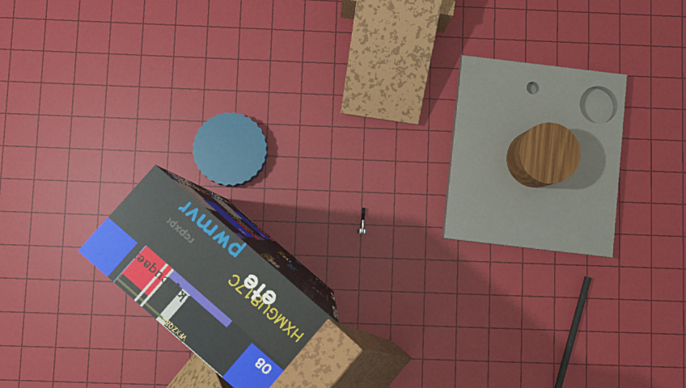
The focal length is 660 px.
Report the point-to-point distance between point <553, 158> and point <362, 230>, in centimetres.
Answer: 14 cm
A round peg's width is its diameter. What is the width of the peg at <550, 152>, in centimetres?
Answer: 4 cm
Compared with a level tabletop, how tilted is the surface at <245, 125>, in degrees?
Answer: 0°
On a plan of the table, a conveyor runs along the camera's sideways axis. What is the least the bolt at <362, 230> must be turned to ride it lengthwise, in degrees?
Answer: 86°
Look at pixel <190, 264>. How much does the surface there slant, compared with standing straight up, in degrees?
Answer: 90°
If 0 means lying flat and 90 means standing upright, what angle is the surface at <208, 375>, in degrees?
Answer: 65°
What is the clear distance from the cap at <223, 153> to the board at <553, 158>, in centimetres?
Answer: 13 cm
